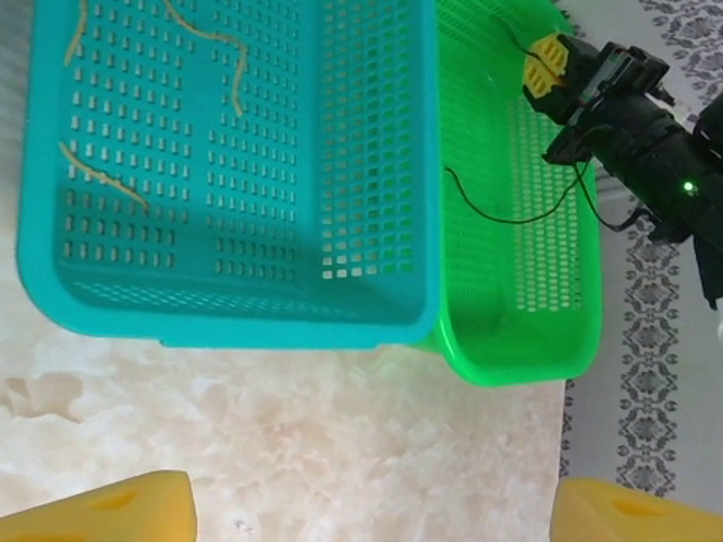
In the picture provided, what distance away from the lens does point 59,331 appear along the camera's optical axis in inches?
13.31

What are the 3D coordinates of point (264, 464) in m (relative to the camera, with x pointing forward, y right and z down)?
(0.422, -0.070, 0.139)

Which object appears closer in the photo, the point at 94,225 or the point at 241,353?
the point at 94,225

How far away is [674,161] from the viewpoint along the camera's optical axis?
39.4 centimetres

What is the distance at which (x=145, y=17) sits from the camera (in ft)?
1.280

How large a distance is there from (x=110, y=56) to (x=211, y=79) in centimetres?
7.0

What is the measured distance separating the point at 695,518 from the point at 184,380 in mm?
353

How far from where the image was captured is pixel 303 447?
0.447 meters

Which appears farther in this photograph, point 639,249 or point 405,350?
point 639,249

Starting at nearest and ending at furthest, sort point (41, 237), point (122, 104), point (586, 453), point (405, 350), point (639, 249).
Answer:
point (41, 237) < point (122, 104) < point (405, 350) < point (586, 453) < point (639, 249)

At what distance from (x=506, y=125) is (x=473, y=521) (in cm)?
42.7

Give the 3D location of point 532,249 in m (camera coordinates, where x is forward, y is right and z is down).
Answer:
(0.643, 0.186, -0.024)

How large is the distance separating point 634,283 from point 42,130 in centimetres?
75.6

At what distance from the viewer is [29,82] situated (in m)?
0.245

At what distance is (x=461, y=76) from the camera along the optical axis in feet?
2.096

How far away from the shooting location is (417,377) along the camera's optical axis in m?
0.547

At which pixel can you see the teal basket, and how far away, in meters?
(395, 148), 0.438 meters

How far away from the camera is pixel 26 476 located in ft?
1.041
